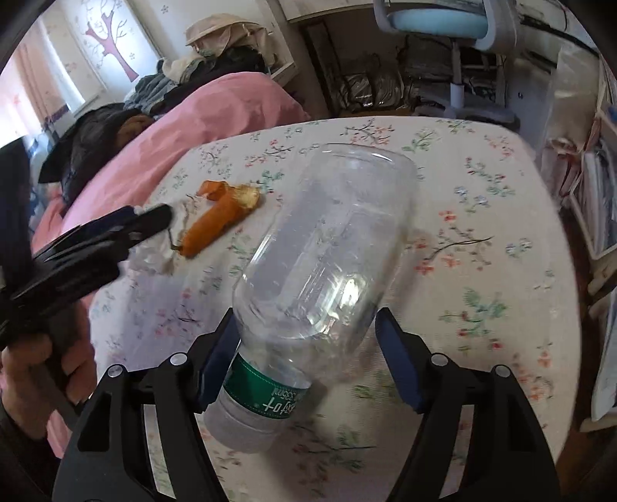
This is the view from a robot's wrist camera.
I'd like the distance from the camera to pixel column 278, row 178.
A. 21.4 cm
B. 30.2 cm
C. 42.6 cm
A

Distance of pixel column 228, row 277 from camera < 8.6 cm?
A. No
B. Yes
A

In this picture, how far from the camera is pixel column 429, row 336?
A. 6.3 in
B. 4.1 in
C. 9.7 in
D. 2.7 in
B

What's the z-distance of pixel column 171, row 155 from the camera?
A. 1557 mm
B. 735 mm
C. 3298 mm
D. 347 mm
D

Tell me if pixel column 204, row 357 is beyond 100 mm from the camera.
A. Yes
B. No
B

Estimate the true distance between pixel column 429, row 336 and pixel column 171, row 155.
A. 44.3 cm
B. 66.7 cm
A

